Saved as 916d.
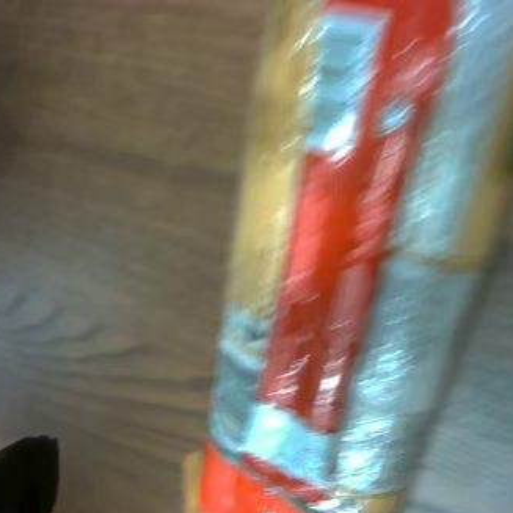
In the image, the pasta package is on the right.
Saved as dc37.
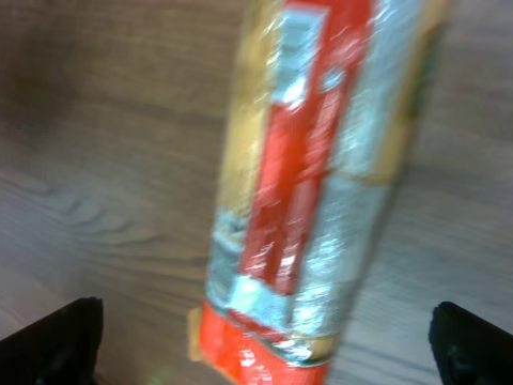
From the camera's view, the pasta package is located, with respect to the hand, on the right.
